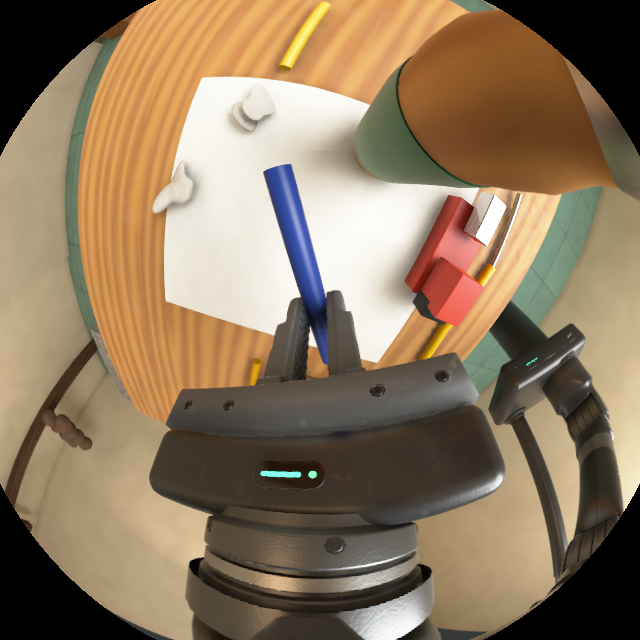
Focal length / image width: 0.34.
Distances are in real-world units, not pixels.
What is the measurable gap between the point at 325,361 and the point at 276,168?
0.14 meters

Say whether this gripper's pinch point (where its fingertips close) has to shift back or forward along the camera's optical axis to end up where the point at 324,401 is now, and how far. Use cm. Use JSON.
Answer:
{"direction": "back", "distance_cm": 9.2}

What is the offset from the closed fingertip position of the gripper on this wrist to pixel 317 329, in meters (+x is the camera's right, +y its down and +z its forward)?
(0.000, 0.017, -0.008)

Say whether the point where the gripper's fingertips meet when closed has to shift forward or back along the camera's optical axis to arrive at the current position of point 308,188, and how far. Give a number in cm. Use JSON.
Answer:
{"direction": "forward", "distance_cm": 6.8}

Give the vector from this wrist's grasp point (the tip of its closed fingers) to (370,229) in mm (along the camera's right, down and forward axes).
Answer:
(64, -103, 96)

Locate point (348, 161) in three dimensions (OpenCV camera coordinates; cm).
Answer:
(3.3, -18.3, 20.2)

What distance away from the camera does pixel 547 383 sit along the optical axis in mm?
340

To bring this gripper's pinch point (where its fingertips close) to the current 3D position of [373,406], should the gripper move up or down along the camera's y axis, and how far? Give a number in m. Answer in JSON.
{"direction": "down", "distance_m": 0.035}

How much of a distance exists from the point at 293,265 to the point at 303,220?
26 mm

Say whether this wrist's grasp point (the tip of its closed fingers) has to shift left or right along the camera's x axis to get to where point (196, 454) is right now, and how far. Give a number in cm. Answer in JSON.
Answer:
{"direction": "left", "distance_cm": 3.7}

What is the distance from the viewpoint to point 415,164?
0.09 metres

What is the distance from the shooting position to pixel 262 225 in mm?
248

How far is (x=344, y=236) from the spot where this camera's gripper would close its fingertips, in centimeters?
14.3

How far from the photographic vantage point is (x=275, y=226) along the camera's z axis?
0.819 feet

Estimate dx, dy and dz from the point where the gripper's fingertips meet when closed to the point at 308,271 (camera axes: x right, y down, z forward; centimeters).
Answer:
(-0.5, -1.7, -3.3)

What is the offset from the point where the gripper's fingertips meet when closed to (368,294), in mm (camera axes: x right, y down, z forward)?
(71, -26, 149)

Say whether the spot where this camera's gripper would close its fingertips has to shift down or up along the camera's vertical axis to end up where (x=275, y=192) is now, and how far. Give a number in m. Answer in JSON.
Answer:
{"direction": "up", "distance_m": 0.055}

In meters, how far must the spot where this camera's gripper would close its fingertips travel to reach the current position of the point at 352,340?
0.06

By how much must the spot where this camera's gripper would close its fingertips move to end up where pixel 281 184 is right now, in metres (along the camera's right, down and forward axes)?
(-0.018, -0.058, -0.060)
